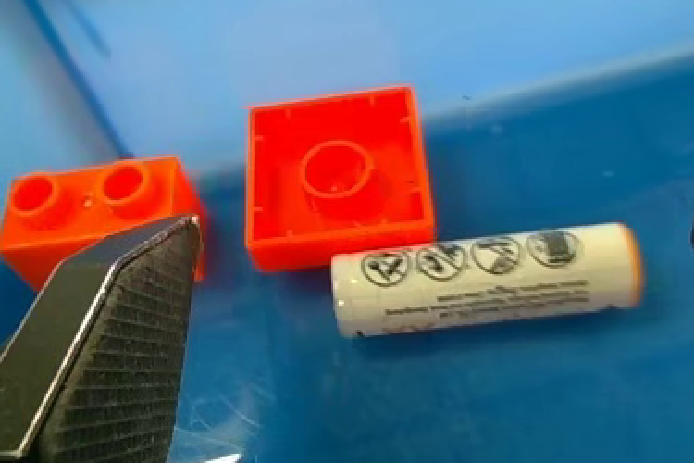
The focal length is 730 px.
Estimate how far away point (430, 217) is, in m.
0.131
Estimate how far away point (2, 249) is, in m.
0.129
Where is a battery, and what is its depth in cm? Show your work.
Pixel: (576, 271)
Edges: (333, 297), (640, 262)
Apparent size = sqrt((640 - 333)^2 + (297 - 262)^2) = 309 px
Physical size: about 5.3 cm
Depth = focal length * physical size / apparent size = 730 * 5.3 / 309 = 12.5 cm
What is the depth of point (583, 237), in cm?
12.6
